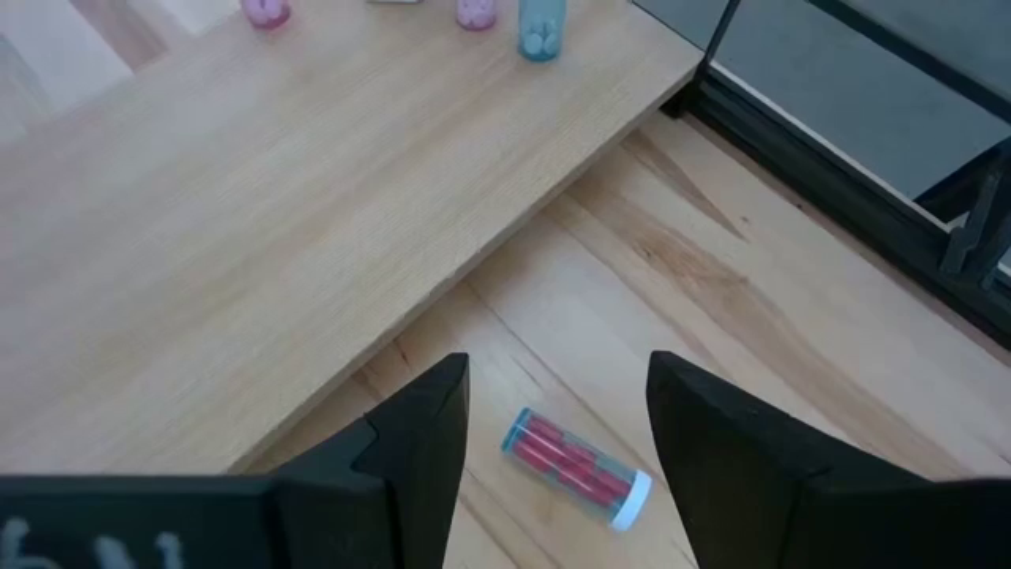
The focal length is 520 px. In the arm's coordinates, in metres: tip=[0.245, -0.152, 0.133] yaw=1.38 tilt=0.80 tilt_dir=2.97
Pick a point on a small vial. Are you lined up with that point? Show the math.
Small vial: at (608, 487)
Where the gripper would land if lowered vertically: (542, 454)
Error right in the image ≈ 0.027 m
Error up in the image ≈ -0.014 m
Image right, in the arm's axes = (cos(yaw), sin(yaw)) = (cos(1.38), sin(1.38)) = (0.190, 0.982)
Image up, in the arm's axes = (-sin(yaw), cos(yaw)) = (-0.982, 0.190)
Move = error right × image right + error up × image up = 0.027 × (0.190, 0.982) + (-0.014) × (-0.982, 0.190) = (0.019, 0.024) m
New position = tip + move = (0.245, -0.152) + (0.019, 0.024) = (0.264, -0.128) m
Distance to move = √(0.019² + 0.024²) = 0.031 m
Lined up (within 0.02 m)? 0.031 ≥ 0.02, so no
